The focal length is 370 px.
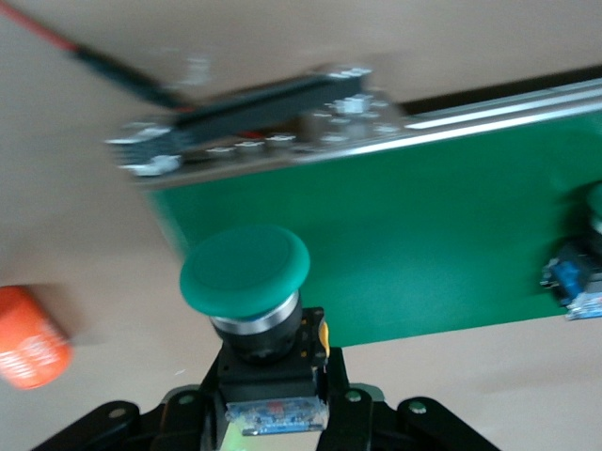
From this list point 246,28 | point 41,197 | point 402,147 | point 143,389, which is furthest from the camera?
point 143,389

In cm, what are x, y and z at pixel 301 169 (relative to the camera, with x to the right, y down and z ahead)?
(-0.1, -2.8, 17.1)

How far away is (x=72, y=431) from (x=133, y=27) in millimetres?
189

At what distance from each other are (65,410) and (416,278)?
44.1cm

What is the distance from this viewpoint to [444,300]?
0.23m

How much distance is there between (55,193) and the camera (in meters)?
0.25

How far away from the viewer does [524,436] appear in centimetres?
54.1

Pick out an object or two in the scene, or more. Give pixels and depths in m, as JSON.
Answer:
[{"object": "green-capped button", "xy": [246, 282], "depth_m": 0.110}]

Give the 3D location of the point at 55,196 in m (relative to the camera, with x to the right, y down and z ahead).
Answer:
(-0.172, -0.023, 0.251)

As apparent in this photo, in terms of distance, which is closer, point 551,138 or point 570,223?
point 551,138

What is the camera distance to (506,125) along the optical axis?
163 mm

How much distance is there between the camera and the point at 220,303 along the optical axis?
0.348 feet

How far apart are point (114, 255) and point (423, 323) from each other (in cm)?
23.8

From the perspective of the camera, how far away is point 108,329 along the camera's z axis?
1.116 ft

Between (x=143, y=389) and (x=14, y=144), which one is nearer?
(x=14, y=144)

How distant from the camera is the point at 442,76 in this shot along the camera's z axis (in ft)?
0.70

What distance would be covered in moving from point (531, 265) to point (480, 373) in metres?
0.26

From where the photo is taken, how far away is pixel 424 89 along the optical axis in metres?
0.22
